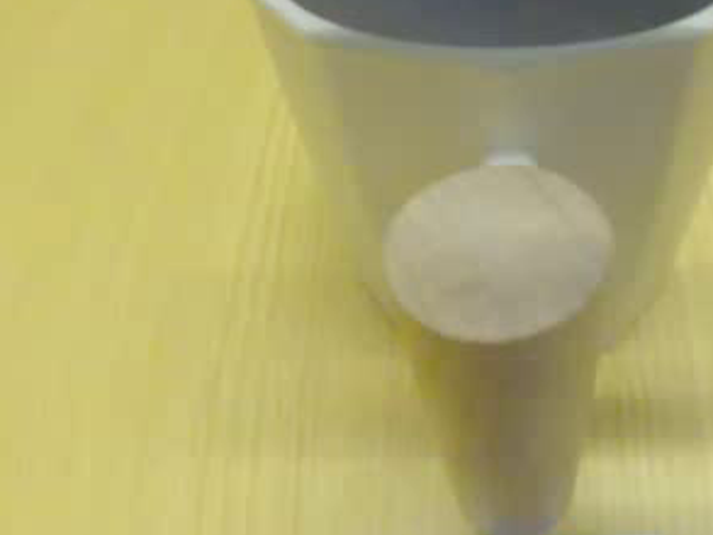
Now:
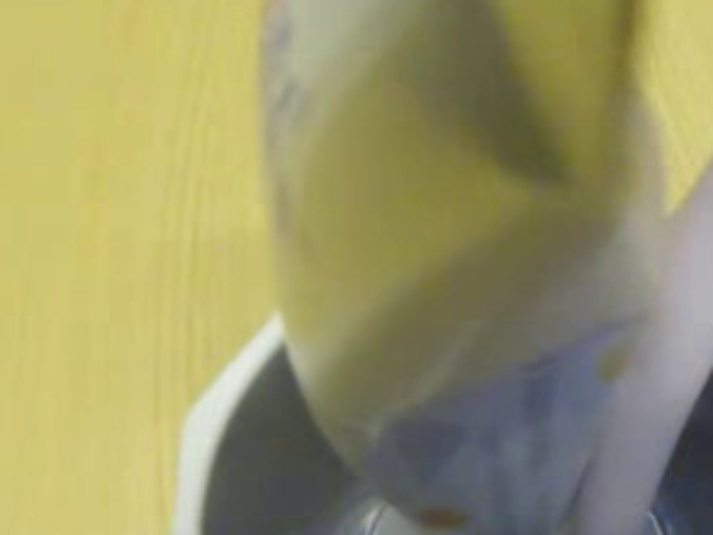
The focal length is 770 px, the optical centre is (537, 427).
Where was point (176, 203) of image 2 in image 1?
out of view
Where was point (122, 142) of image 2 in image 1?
out of view
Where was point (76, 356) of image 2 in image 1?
[249, 32]
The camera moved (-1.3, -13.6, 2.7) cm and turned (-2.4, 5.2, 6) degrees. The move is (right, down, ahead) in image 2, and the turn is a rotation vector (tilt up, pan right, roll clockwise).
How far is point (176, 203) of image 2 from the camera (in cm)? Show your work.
Match in image 1: out of view, so can't triangulate
Depth: about 20.2 cm
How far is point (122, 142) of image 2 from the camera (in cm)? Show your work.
Match in image 1: out of view, so can't triangulate
Depth: about 20.9 cm
